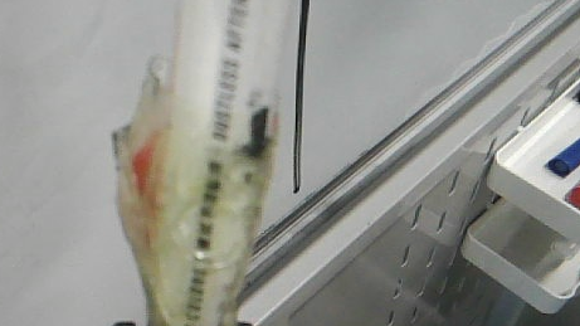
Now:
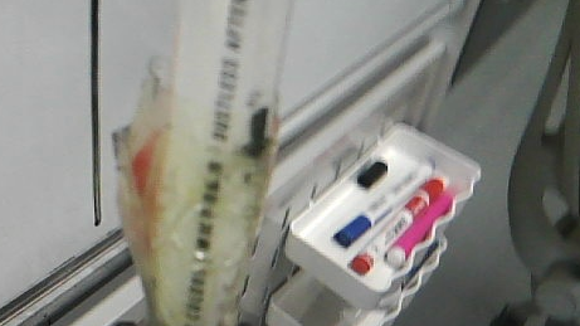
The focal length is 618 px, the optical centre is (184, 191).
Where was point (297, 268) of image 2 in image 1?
[498, 198]
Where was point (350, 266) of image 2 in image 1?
[566, 197]
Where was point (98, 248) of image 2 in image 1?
[296, 214]
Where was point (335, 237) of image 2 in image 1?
[548, 165]
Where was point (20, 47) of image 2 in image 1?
hidden
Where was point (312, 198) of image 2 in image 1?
[522, 123]
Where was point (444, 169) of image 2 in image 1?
out of view
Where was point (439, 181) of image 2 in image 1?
out of view
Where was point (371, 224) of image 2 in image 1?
out of view
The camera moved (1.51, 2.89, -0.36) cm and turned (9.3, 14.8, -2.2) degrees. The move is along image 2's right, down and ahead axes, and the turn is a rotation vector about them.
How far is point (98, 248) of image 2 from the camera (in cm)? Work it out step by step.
In image 1: (296, 214)
Lens distortion: small
Corrected for the turn = (296, 214) rotated by (-9.3, -14.8, 2.2) degrees = (132, 317)
Disparity in y = 317 - 248 = 69 px
Pixels from centre = 317 - 191 = 126 px
Depth = (focal length * move down - pixels from centre * move ahead) / disparity = (618 * 2.89 - 126 * (-0.36)) / 69 = (1786.02 - (-45.36)) / 69 = 1831.38 / 69 = 26.5 cm
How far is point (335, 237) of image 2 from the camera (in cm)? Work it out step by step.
In image 1: (548, 165)
Lens distortion: small
Corrected for the turn = (548, 165) rotated by (-9.3, -14.8, 2.2) degrees = (358, 273)
Disparity in y = 273 - 237 = 36 px
Pixels from centre = 273 - 191 = 82 px
Depth = (focal length * move down - pixels from centre * move ahead) / disparity = (618 * 2.89 - 82 * (-0.36)) / 36 = (1786.02 - (-29.52)) / 36 = 1815.54 / 36 = 50.4 cm
